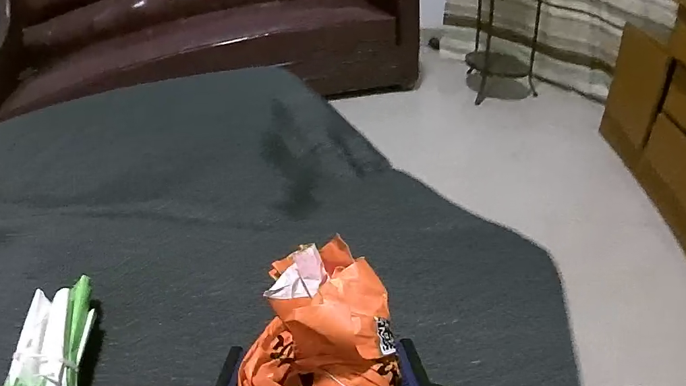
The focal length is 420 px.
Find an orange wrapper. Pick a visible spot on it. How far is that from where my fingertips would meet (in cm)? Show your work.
Where the fingertips would meet: pixel (324, 369), depth ≈ 12.9 cm
Orange wrapper: pixel (319, 378), depth ≈ 9.8 cm
Forward = object depth - fingertip depth = 9.8 - 12.9 = -3.1 cm
Right of the fingertips ≈ -0.2 cm
Down from the fingertips ≈ -0.7 cm
Distance = √(forward² + right² + down²) = √((-3.1)² + (-0.2)² + (-0.7)²) = 3.2 cm
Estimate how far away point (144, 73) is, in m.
1.293
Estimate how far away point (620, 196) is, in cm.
105.8
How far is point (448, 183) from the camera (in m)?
1.158
